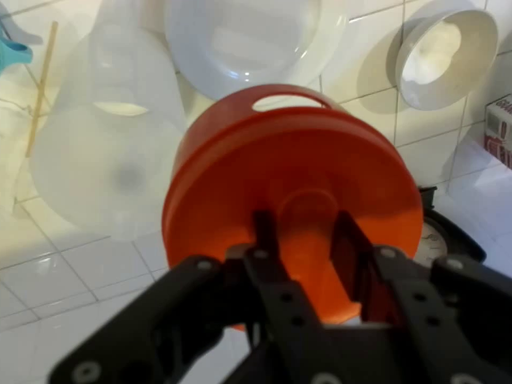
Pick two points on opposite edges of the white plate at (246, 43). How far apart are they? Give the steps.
Physical span: about 19.9 cm
Edges: (170, 49), (334, 49)
Span in the image = 334 - 170 = 164 px
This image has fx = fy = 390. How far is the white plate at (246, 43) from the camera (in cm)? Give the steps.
Distance = focal length * physical span / span in the image = 390 * 19.9 / 164 = 47.3 cm
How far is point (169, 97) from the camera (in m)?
0.33
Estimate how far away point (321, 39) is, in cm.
47.3
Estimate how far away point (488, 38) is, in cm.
46.6
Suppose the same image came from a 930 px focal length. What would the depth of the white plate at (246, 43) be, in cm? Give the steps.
Distance = focal length * physical span / span in the image = 930 * 19.9 / 164 = 112.8 cm
